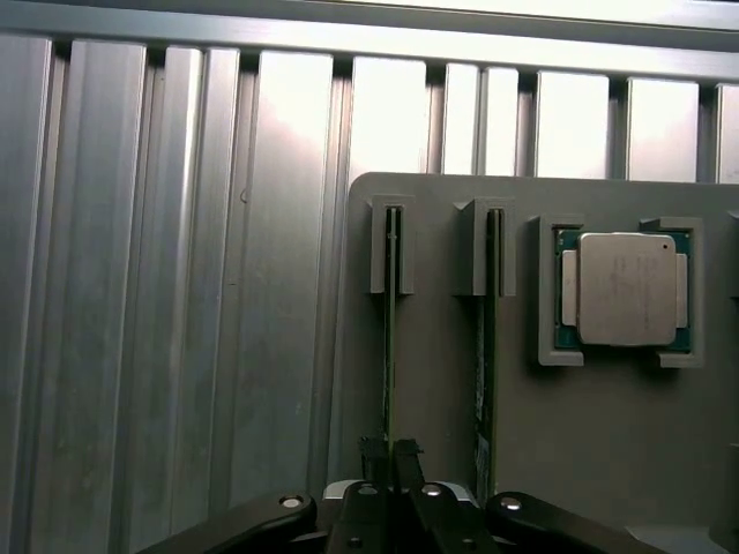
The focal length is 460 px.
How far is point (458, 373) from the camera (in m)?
0.181
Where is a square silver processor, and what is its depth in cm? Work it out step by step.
Location: (627, 270)
Edge pixels: (627, 233), (627, 345)
Span in pixels = 345 − 233 = 112 px
Real span ≈ 4.2 cm
Distance = focal length × real span / span in pixels = 460 × 4.2 / 112 = 17.2 cm
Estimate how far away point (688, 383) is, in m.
0.183
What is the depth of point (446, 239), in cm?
18.4
